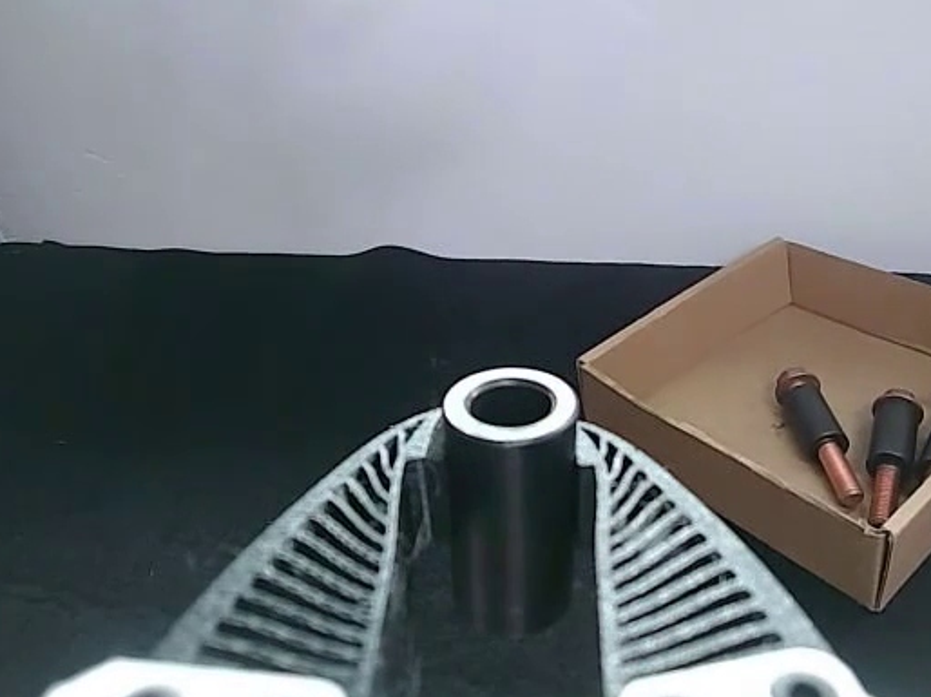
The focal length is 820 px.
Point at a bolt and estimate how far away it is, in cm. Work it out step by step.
Position in the image: (810, 415)
Endpoints: (800, 448), (841, 427)
Apparent size = sqrt((841 - 800)^2 + (448 - 427)^2) = 46 px
True size: about 1.9 cm
Distance from the camera = focal length * true size / apparent size = 820 * 1.9 / 46 = 33.9 cm
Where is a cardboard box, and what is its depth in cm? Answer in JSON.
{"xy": [685, 379], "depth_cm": 42.3}
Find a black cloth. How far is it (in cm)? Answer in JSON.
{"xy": [158, 397], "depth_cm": 49.6}
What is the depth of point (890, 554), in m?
0.27
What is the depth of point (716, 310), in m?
0.43
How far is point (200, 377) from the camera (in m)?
0.51
